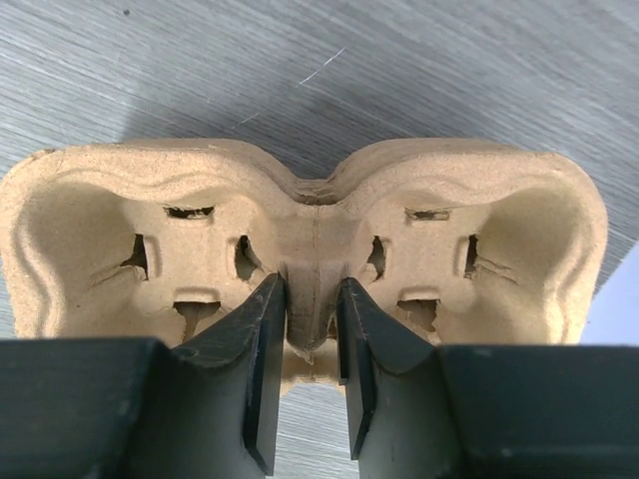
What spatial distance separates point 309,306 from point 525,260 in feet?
0.291

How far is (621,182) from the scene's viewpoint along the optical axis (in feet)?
0.787

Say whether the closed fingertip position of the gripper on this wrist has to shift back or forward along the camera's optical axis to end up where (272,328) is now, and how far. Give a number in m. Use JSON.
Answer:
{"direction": "back", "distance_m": 0.048}

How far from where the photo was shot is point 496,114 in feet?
0.698

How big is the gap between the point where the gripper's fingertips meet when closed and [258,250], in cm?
2.9

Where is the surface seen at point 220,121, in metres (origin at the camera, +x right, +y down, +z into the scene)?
(-0.051, -0.059, 0.196)

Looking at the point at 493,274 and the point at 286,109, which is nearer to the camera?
the point at 493,274

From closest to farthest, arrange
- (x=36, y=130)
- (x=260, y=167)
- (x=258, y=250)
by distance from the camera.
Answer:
(x=260, y=167) → (x=258, y=250) → (x=36, y=130)

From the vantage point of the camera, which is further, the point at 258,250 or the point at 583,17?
the point at 583,17

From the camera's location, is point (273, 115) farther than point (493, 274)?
Yes

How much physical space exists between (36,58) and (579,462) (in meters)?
0.230

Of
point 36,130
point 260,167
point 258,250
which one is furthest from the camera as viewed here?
point 36,130

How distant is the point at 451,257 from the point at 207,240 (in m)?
0.107

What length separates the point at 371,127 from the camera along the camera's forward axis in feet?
0.678

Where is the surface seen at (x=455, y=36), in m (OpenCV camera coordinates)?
(0.068, -0.102, 0.195)

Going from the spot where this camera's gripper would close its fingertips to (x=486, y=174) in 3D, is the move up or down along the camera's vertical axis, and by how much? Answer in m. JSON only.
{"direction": "up", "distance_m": 0.040}

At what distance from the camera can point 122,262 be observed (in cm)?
16.8

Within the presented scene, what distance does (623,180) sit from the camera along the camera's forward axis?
239 mm

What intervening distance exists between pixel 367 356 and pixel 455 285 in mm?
110

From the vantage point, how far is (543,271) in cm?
14.7

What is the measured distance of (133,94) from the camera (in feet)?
0.609

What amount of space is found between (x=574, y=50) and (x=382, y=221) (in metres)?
0.151

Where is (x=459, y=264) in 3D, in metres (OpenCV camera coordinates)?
(0.061, 0.011, 0.173)

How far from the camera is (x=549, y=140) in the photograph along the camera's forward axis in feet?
0.730

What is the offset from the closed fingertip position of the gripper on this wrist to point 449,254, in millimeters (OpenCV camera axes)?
(59, -11, 21)

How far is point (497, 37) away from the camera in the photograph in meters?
0.197

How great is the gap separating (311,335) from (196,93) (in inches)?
5.08
